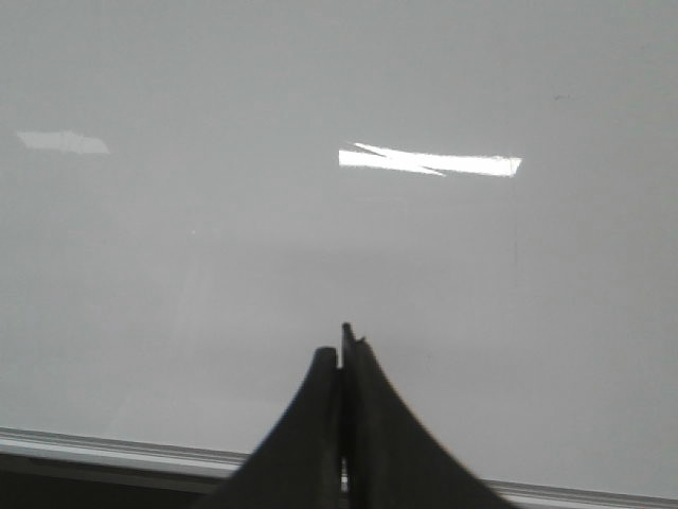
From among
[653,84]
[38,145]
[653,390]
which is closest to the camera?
[653,84]

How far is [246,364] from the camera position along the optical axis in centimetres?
36.0

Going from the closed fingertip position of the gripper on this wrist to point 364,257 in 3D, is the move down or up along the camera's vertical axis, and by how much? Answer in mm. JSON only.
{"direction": "up", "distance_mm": 22}

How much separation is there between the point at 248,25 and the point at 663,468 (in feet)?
1.281

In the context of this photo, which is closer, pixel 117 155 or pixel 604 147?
pixel 604 147

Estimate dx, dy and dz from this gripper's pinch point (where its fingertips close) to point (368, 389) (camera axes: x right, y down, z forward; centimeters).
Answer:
(0.3, -0.6, -2.5)

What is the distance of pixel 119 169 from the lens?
352 mm

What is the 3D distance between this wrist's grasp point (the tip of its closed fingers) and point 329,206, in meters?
0.232

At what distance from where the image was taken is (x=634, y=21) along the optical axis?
310mm

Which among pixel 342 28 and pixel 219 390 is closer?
pixel 342 28

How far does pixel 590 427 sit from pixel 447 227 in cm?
16.0

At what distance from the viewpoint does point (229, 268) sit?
35.3 centimetres

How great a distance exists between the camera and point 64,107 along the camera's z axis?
0.352m

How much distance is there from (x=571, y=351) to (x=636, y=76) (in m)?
0.172

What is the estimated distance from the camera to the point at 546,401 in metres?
0.342

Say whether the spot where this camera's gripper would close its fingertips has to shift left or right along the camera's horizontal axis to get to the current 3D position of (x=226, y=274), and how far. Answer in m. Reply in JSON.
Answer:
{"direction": "left", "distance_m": 0.077}

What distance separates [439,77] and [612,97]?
0.340 ft

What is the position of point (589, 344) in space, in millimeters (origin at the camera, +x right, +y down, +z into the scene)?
(162, 65, 335)

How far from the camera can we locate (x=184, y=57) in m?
0.341

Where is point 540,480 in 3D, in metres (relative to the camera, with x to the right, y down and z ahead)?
(0.136, 0.158, 0.349)

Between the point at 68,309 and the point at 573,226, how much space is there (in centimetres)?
34.1

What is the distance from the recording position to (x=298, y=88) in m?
0.336

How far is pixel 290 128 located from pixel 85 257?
0.167 metres

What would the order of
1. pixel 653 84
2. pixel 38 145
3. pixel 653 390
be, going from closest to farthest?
pixel 653 84 < pixel 653 390 < pixel 38 145

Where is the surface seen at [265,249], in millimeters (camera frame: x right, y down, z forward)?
(-47, 5, 350)

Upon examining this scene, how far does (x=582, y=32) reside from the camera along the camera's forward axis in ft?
1.030

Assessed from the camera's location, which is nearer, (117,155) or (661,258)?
(661,258)
